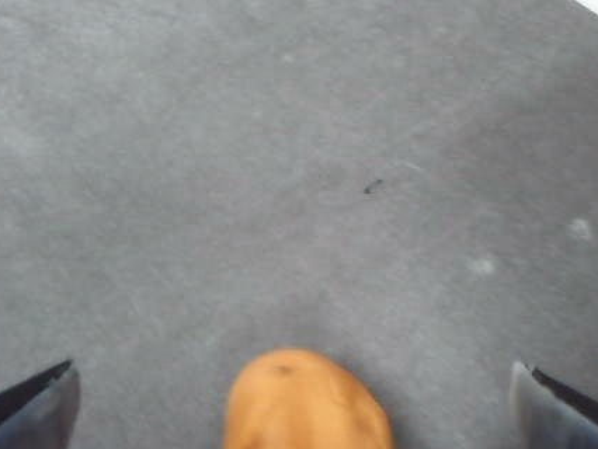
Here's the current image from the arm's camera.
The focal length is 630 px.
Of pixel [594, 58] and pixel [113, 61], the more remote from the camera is pixel [594, 58].
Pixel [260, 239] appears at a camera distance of 32 cm.
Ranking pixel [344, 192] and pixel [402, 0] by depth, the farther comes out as pixel [402, 0].
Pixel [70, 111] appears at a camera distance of 36 cm.
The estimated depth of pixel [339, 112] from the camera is 38 cm.
